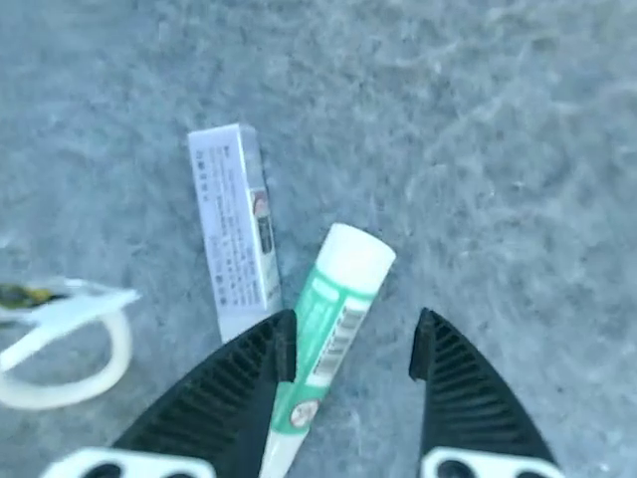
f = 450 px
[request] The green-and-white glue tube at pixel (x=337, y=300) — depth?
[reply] Around 12.3 cm.
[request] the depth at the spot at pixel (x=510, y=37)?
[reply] Roughly 12.4 cm from the viewpoint.
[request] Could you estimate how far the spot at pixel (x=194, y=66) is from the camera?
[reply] Roughly 13.9 cm.
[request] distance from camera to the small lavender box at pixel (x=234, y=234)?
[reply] Its depth is about 12.7 cm.
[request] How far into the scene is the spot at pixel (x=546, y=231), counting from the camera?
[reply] 12.8 cm from the camera.
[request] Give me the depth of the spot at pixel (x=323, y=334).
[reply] I'd estimate 12.5 cm.
